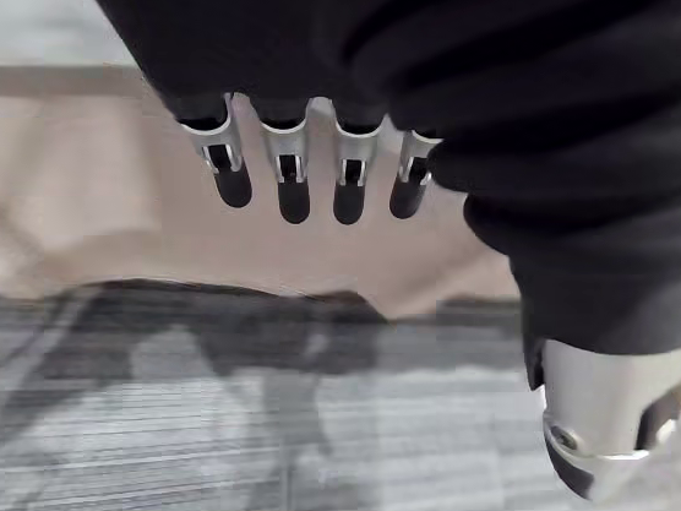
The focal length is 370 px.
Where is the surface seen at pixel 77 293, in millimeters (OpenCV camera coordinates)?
(-319, 47, 478)

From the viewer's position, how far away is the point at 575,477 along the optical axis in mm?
78

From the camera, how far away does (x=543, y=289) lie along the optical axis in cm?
6.0

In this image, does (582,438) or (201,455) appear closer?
(582,438)

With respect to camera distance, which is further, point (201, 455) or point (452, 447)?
point (452, 447)

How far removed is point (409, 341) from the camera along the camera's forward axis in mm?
571

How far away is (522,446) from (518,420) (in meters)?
0.04

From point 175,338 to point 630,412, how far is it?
0.51 m

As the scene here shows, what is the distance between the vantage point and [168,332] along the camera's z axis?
0.49 m

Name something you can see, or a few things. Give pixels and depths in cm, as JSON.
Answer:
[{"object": "tan bed skirt", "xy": [88, 206], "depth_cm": 24.0}]

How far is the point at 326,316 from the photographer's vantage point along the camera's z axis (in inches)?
21.61

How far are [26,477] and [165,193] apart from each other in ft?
1.28

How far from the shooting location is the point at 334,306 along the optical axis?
1.829 ft

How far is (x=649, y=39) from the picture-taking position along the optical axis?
3.4cm

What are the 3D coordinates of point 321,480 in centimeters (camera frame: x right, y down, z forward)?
(-2.4, 29.1, 47.4)

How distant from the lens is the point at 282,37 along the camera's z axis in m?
0.06

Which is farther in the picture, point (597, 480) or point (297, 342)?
point (297, 342)

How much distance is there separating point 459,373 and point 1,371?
1.919ft
